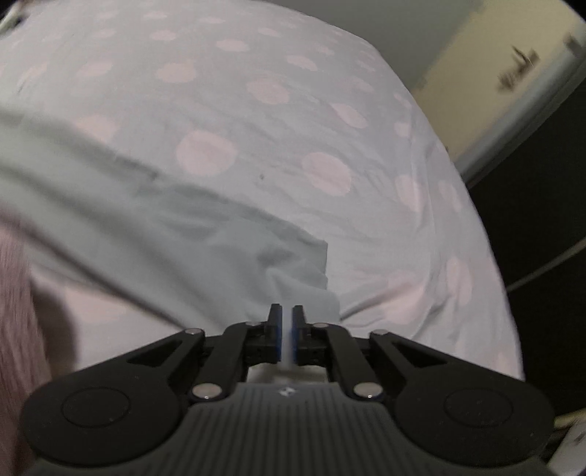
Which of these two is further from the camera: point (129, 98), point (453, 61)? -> point (453, 61)
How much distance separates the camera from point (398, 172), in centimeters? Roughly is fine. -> approximately 39 cm
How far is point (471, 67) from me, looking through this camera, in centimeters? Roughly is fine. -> approximately 124 cm
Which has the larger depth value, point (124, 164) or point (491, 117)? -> point (491, 117)
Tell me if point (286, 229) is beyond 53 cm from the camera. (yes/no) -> no
